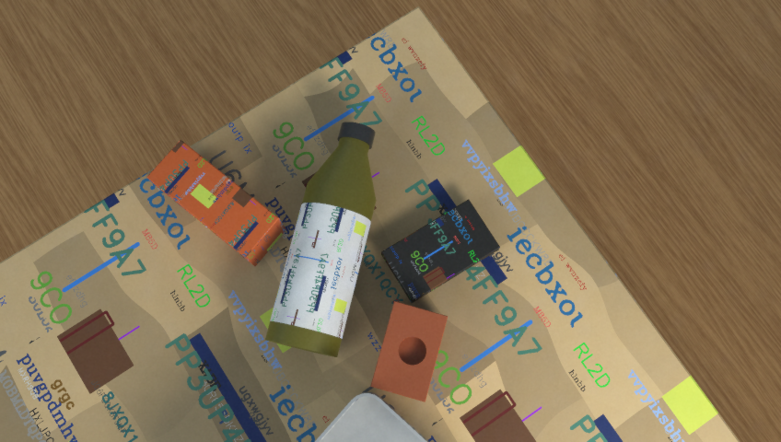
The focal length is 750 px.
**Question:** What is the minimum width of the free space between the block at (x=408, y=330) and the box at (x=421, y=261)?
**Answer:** 0.7 centimeters

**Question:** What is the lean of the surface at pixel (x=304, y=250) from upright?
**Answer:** 60 degrees

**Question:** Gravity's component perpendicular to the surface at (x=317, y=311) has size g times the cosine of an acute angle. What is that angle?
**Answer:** 16 degrees

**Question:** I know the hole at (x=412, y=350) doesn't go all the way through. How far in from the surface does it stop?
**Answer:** 0.9 centimeters

